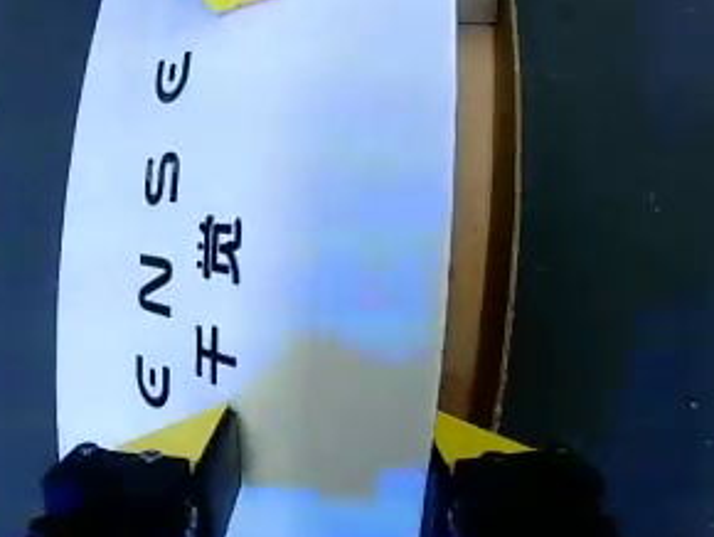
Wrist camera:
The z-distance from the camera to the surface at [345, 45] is 9.8 centimeters.
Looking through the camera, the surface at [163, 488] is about 7.3 centimeters away.
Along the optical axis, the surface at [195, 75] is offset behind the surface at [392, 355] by 3.2 centimeters.
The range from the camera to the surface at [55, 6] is 20.2 centimeters.
